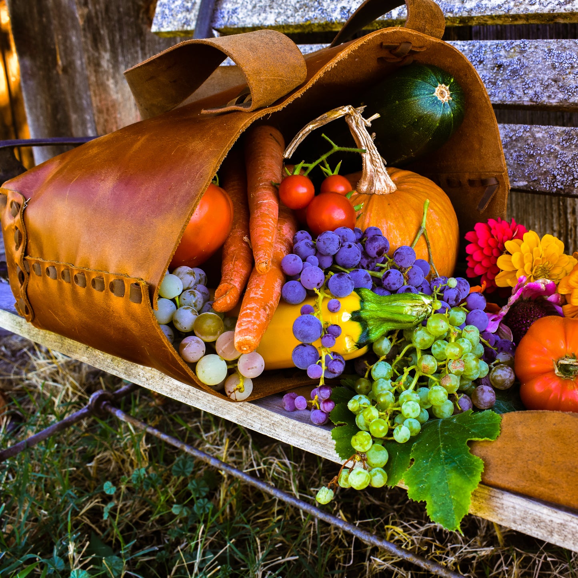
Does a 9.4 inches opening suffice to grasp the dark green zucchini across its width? Yep.
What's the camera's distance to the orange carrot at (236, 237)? Around 26.4 inches.
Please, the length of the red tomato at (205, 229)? Around 3.2 inches.
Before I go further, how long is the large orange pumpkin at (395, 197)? Around 7.4 inches.
